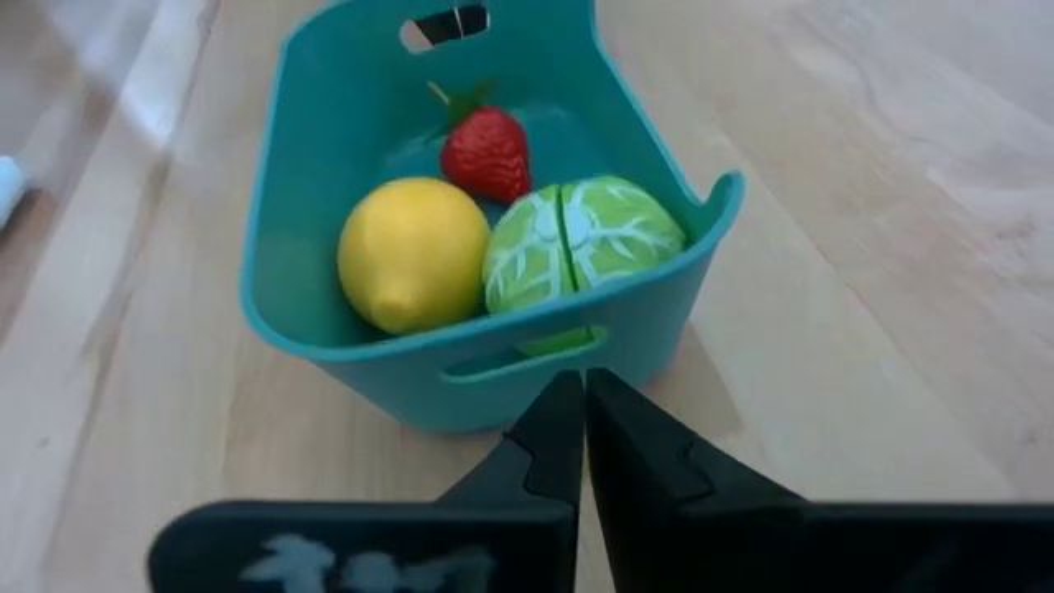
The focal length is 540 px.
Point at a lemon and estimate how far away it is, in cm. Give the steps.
Location: (412, 249)
Opposite edges: (338, 256), (483, 256)
Size in the image = 483 - 338 = 145 px
True size ≈ 3.9 cm
Distance from the camera = focal length × true size / size in the image = 540 × 3.9 / 145 = 14.5 cm
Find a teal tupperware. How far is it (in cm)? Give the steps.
Location: (448, 378)
Opposite edges: (251, 216), (735, 216)
Size in the image = 735 - 251 = 484 px
True size ≈ 10.8 cm
Distance from the camera = focal length × true size / size in the image = 540 × 10.8 / 484 = 12.0 cm
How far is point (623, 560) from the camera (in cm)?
7.8
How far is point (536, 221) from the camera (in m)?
0.132
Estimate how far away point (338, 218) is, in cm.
17.0
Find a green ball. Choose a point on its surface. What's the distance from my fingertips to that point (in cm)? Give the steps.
Where the fingertips would meet: at (580, 390), depth ≈ 10.9 cm
Green ball: at (587, 231), depth ≈ 12.5 cm
Ahead = object depth - fingertip depth = 12.5 - 10.9 = 1.6 cm
Right of the fingertips ≈ 0.3 cm
Down from the fingertips ≈ -3.4 cm
Distance = √(ahead² + right² + down²) = √(1.6² + 0.3² + (-3.4)²) = 3.8 cm
